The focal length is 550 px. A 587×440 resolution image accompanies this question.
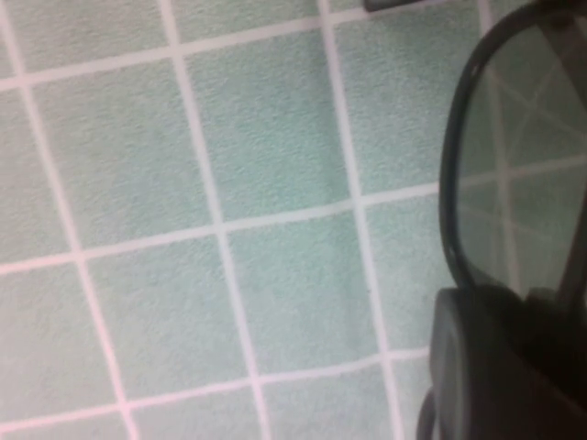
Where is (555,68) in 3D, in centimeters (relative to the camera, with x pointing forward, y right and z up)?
(14.5, 6.8, 4.2)

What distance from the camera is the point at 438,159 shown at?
14.9cm

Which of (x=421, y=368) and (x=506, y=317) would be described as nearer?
(x=506, y=317)

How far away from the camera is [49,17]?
138 mm

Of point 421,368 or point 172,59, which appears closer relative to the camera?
point 172,59

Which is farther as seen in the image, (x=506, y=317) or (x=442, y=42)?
(x=442, y=42)

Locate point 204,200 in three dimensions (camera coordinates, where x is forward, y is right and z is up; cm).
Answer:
(15.1, -2.4, 0.9)

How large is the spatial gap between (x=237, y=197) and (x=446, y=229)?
5.9 centimetres

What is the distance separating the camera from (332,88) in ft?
0.472

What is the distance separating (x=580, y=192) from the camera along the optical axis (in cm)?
15.3

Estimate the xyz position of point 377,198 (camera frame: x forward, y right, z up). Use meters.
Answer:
(0.151, 0.023, 0.009)

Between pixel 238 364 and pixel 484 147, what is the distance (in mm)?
92

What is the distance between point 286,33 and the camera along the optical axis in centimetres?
14.0

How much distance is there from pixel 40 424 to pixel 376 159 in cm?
12.5

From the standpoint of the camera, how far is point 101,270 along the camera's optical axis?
6.10 inches

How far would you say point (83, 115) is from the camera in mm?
144

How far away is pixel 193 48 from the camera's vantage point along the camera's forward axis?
0.461 ft

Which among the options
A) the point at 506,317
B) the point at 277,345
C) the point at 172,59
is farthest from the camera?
the point at 277,345

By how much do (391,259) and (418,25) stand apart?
0.062 m

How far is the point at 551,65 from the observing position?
144 mm

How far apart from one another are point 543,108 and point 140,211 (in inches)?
4.33

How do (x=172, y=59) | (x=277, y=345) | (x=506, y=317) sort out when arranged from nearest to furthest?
(x=506, y=317) < (x=172, y=59) < (x=277, y=345)

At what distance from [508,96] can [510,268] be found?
0.047 metres
